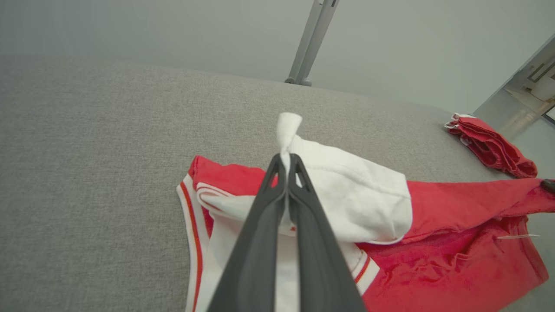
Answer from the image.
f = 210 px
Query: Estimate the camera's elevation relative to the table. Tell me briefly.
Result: The camera is 180mm above the table.
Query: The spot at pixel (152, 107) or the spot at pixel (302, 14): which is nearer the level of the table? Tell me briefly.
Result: The one that's lower is the spot at pixel (152, 107).
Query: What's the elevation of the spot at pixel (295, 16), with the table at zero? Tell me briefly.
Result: Measured up from the table, the spot at pixel (295, 16) is at 45mm.
